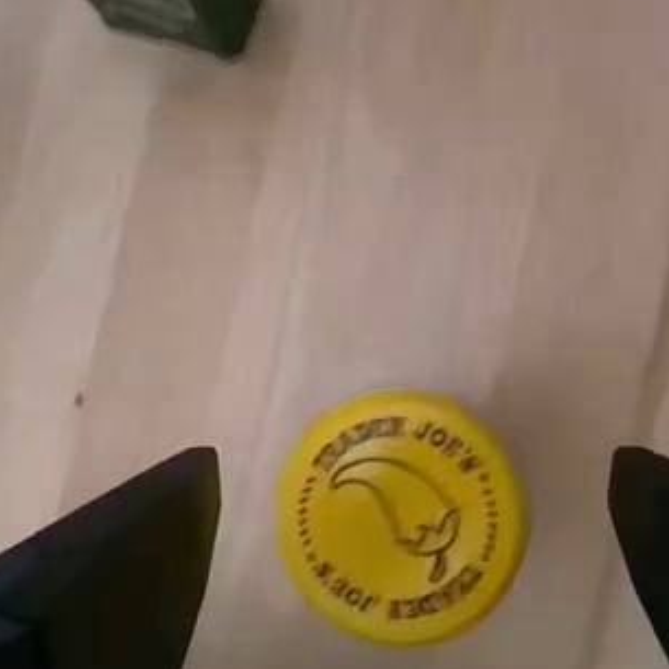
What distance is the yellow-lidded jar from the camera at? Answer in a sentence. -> The camera is 0.132 m from the yellow-lidded jar.
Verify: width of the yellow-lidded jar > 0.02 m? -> yes
